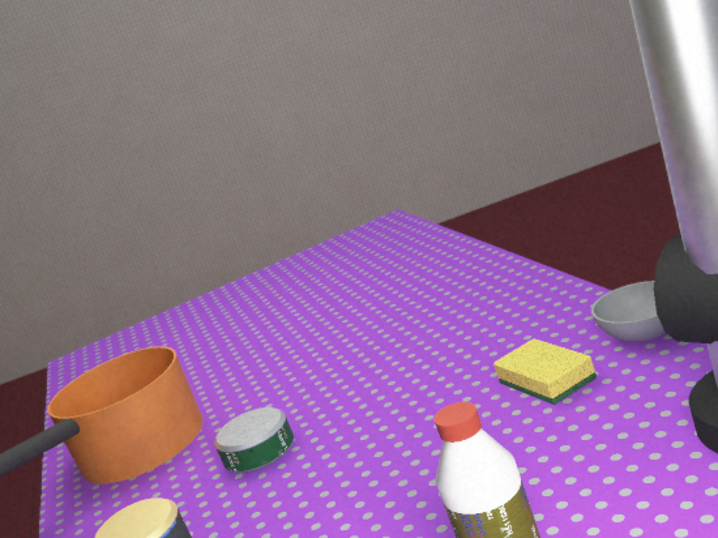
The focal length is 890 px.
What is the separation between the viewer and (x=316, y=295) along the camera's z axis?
1433 millimetres

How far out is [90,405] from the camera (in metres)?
1.158

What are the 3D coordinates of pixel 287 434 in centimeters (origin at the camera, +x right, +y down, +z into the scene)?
(-7.9, 18.2, 97.5)

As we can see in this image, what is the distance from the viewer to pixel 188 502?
37.14 inches

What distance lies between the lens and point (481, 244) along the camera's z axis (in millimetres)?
1392

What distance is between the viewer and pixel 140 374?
117.9 centimetres

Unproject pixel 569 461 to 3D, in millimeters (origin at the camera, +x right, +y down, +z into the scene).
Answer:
(184, 169, 785)

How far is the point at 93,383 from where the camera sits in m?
1.161

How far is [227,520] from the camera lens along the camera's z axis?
0.882 meters

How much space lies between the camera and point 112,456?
1033 mm

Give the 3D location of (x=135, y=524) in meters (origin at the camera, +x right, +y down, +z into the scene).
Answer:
(-0.180, 0.206, 0.707)

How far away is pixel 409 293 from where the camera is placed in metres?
1.302
